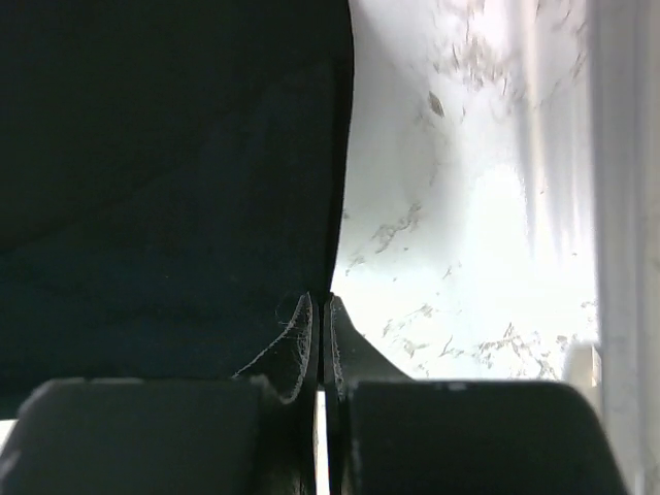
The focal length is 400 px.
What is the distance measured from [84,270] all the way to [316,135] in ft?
0.590

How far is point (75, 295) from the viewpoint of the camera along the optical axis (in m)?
0.271

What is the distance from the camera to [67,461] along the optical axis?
0.097 ft

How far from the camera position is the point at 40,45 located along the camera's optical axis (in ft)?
0.785

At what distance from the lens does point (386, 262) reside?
247mm

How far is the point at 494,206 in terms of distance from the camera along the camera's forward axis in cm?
22.0

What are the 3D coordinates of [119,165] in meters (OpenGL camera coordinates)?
(-0.132, 0.053, -0.254)

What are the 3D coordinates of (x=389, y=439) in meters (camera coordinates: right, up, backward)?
(0.005, -0.015, -0.031)

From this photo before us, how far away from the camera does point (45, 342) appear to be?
0.274 m

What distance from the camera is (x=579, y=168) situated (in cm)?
20.3

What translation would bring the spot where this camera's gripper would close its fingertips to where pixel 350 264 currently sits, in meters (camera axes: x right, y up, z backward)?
(0.016, 0.011, -0.106)

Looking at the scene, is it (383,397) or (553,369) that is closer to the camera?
(383,397)

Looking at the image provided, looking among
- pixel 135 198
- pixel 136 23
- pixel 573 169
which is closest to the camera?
pixel 573 169

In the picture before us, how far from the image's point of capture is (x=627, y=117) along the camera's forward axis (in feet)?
0.620

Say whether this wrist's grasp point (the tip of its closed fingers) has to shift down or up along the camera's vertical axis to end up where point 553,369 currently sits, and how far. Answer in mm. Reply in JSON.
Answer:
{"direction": "down", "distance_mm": 51}

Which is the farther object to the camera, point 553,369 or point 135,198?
point 135,198

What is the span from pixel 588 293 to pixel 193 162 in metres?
0.240

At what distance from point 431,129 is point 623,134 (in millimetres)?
90

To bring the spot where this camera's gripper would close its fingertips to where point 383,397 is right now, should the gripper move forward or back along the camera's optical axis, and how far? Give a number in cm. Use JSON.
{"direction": "back", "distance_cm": 11.6}

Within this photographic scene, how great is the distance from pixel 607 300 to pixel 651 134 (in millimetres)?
87

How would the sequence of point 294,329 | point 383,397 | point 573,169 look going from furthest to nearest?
1. point 573,169
2. point 294,329
3. point 383,397

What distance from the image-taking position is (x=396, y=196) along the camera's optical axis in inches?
9.21

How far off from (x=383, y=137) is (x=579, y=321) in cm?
15.1

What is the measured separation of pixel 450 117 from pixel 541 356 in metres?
0.148

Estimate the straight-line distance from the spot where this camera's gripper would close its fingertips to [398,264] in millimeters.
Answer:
107

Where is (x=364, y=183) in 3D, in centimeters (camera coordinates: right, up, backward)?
(2.1, 3.8, -23.7)
